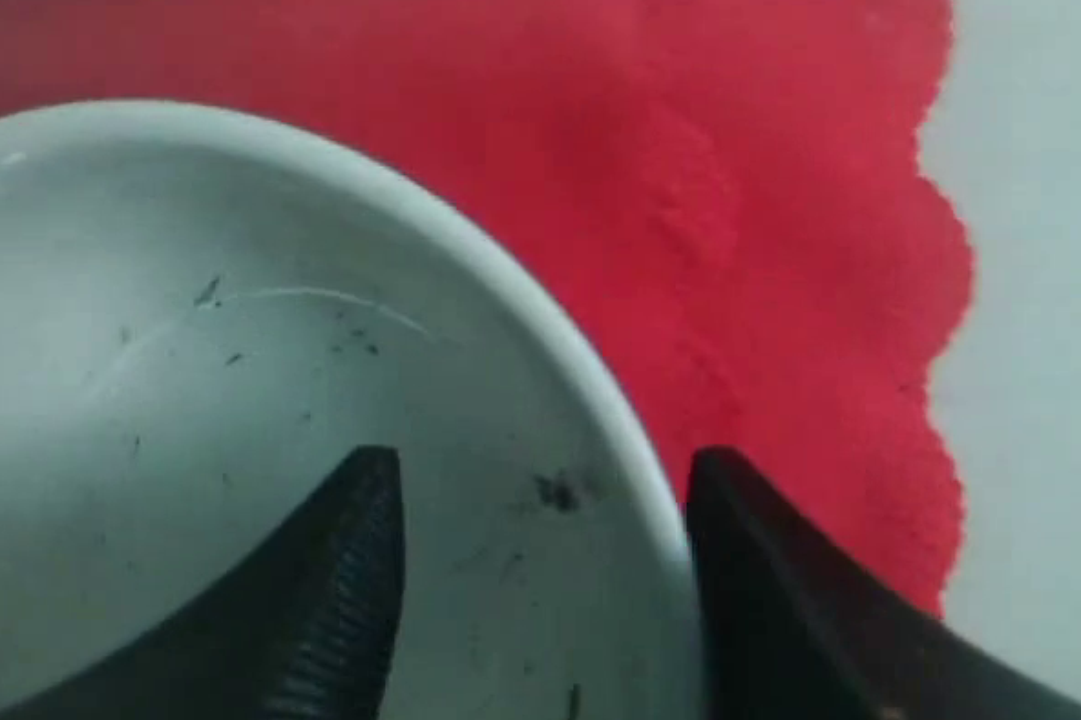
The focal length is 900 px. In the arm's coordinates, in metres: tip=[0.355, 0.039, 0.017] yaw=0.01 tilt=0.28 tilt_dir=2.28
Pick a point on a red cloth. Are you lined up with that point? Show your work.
Red cloth: pixel (667, 79)
Spot straight below the gripper: (568, 471)
Gap right in the picture ≈ 0.012 m
Gap up in the picture ≈ 0.059 m
Picture right, in the arm's axes = (cos(yaw), sin(yaw)) = (cos(0.01), sin(0.01)) = (1.000, 0.010)
Picture up, in the arm's axes = (-sin(yaw), cos(yaw)) = (-0.010, 1.000)
Move = gap right × picture right + gap up × picture up = 0.012 × (1.000, 0.010) + 0.059 × (-0.010, 1.000) = (0.011, 0.059) m
New position = tip + move = (0.355, 0.039) + (0.011, 0.059) = (0.366, 0.098) m
Length of the move = √(0.011² + 0.059²) = 0.060 m
Lined up (within 0.02 m)? 0.060 ≥ 0.02, so no
